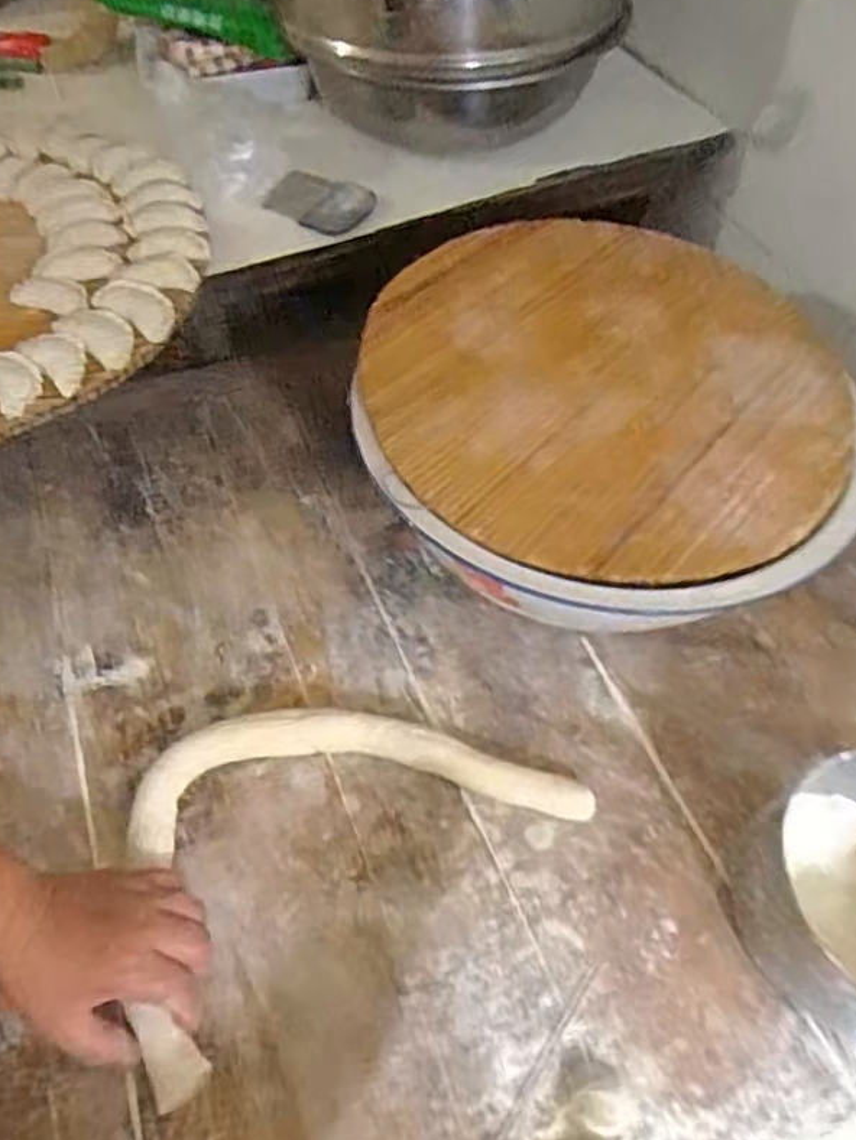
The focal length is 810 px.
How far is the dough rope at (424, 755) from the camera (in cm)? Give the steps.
Edges: (153, 1099), (591, 789)
Actual size: about 35.7 cm
Apparent size = sqrt((591 - 153)^2 + (1099 - 789)^2) = 537 px
Depth = focal length * actual size / apparent size = 810 * 35.7 / 537 = 53.8 cm
